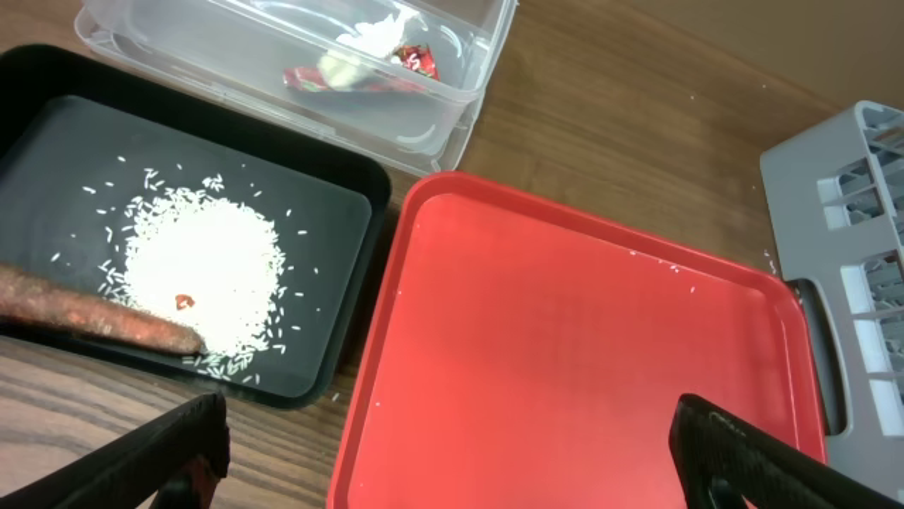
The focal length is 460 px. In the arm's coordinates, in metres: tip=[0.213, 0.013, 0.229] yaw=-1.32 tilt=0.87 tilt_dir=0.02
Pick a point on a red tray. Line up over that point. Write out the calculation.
Red tray: at (557, 318)
Where the gripper would land: (357, 431)
Gap right in the picture ≈ 0.158 m
Gap up in the picture ≈ 0.090 m
Picture right, in the arm's axes = (cos(yaw), sin(yaw)) = (cos(-1.32), sin(-1.32)) = (0.248, -0.969)
Picture up, in the arm's axes = (-sin(yaw), cos(yaw)) = (0.969, 0.248)
Move = gap right × picture right + gap up × picture up = 0.158 × (0.248, -0.969) + 0.090 × (0.969, 0.248) = (0.126, -0.131) m
New position = tip + move = (0.213, 0.013) + (0.126, -0.131) = (0.339, -0.118) m
Length of the move = √(0.126² + (-0.131)²) = 0.182 m
Lined up before moving (within 0.02 m)? 0.182 ≥ 0.02, so no
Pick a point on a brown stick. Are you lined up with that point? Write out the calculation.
Brown stick: at (38, 303)
Where the gripper would land: (357, 431)
Gap right in the picture ≈ -0.190 m
Gap up in the picture ≈ 0.066 m
Picture right, in the arm's axes = (cos(yaw), sin(yaw)) = (cos(-1.32), sin(-1.32)) = (0.248, -0.969)
Picture up, in the arm's axes = (-sin(yaw), cos(yaw)) = (0.969, 0.248)
Move = gap right × picture right + gap up × picture up = -0.190 × (0.248, -0.969) + 0.066 × (0.969, 0.248) = (0.017, 0.200) m
New position = tip + move = (0.213, 0.013) + (0.017, 0.200) = (0.230, 0.213) m
Length of the move = √(0.017² + 0.200²) = 0.201 m
Lined up (within 0.02 m)? 0.201 ≥ 0.02, so no
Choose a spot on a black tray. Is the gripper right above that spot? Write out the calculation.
Black tray: at (89, 115)
Where the gripper would land: (357, 431)
Gap right in the picture ≈ -0.213 m
Gap up in the picture ≈ 0.215 m
Picture right, in the arm's axes = (cos(yaw), sin(yaw)) = (cos(-1.32), sin(-1.32)) = (0.248, -0.969)
Picture up, in the arm's axes = (-sin(yaw), cos(yaw)) = (0.969, 0.248)
Move = gap right × picture right + gap up × picture up = -0.213 × (0.248, -0.969) + 0.215 × (0.969, 0.248) = (0.156, 0.260) m
New position = tip + move = (0.213, 0.013) + (0.156, 0.260) = (0.369, 0.273) m
Length of the move = √(0.156² + 0.260²) = 0.303 m
Lined up (within 0.02 m)? 0.303 ≥ 0.02, so no
